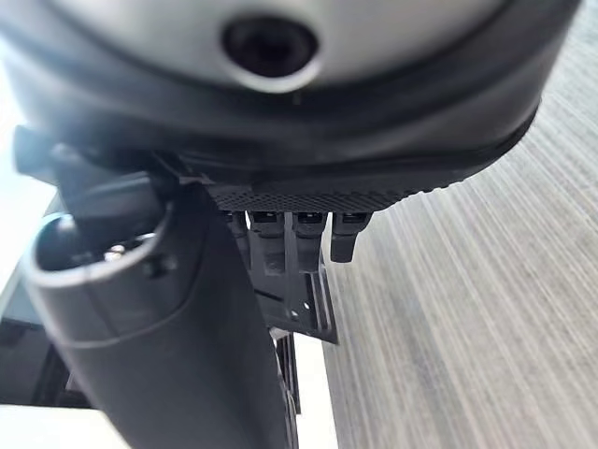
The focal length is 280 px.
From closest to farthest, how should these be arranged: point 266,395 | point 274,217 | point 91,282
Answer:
point 91,282, point 266,395, point 274,217

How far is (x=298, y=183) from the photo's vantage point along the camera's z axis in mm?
72

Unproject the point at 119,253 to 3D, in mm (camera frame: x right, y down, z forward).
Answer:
(-29, 3, 46)

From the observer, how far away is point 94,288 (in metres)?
0.044

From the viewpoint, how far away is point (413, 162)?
65mm

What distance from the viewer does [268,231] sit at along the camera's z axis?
14.5 centimetres

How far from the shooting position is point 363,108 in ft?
0.167

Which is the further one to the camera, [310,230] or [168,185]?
[310,230]

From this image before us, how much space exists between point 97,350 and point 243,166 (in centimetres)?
4.1

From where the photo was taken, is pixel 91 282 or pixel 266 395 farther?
pixel 266 395

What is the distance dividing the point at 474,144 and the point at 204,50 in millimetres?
55

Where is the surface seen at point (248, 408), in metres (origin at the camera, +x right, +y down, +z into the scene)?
(-0.011, 0.038, 0.063)

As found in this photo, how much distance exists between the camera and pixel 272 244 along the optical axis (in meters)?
0.157

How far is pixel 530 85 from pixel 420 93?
0.82 inches

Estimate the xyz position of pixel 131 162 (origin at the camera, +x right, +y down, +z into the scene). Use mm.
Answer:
(-29, -13, 50)

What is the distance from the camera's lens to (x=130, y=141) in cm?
5.0

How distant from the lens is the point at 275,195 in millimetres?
82

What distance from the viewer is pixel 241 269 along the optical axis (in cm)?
6.2

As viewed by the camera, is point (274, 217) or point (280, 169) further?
point (274, 217)

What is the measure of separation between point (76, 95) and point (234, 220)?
0.089m

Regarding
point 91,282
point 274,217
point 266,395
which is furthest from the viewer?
point 274,217

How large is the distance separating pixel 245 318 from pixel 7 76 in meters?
0.060
